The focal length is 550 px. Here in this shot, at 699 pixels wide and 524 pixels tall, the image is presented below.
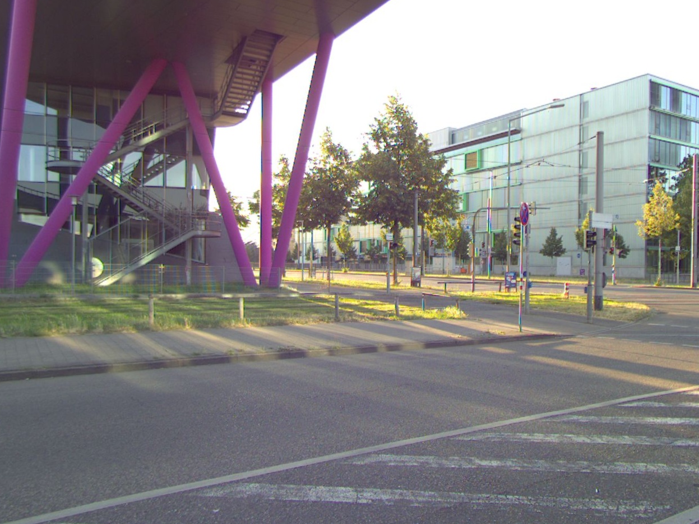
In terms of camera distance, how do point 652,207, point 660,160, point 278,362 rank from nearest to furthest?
point 278,362 → point 652,207 → point 660,160

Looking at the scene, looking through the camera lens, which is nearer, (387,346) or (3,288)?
(387,346)

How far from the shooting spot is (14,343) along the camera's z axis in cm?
972

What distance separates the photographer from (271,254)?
31.2 metres

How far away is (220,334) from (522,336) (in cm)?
711

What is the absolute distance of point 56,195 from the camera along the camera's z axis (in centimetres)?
2759

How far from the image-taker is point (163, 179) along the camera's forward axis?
116 ft

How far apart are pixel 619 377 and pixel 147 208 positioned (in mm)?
29128

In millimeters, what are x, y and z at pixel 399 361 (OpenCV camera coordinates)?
(860, 1615, 9278)

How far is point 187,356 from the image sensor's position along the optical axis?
916 cm

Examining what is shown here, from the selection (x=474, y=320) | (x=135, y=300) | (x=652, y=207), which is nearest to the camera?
(x=474, y=320)

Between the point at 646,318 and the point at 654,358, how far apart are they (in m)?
8.93

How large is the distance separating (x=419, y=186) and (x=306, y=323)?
1093 inches

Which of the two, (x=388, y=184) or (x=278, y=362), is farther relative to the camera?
(x=388, y=184)

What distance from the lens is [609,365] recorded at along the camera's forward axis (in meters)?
8.79

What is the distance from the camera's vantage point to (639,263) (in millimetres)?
72778

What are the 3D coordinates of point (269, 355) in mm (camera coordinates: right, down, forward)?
(-1434, 1602, 9924)

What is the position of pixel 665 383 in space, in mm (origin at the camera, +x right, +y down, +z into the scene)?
(4282, 1583, 7338)

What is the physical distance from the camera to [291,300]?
21.2 m

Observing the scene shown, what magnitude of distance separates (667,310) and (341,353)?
1481 centimetres

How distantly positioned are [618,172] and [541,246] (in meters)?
14.0

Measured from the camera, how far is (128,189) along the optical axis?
31570 mm

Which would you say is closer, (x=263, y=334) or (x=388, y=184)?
(x=263, y=334)
